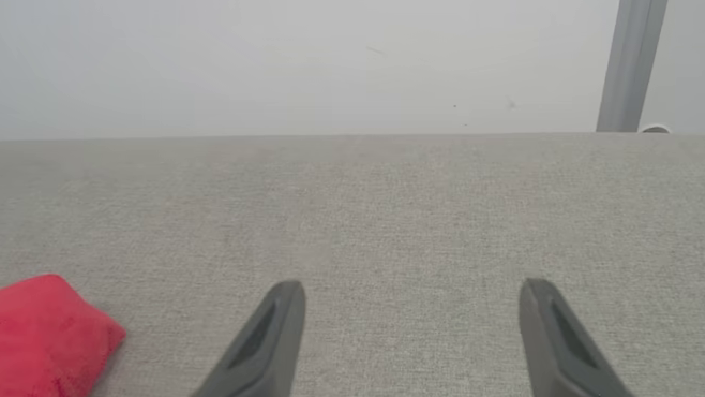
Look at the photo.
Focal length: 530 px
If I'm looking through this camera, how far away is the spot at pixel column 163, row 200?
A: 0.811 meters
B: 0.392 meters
B
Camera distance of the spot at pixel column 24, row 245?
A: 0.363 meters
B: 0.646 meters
A
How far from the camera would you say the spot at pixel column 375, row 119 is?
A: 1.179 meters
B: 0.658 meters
B
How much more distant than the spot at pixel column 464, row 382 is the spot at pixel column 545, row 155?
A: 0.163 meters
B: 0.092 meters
A
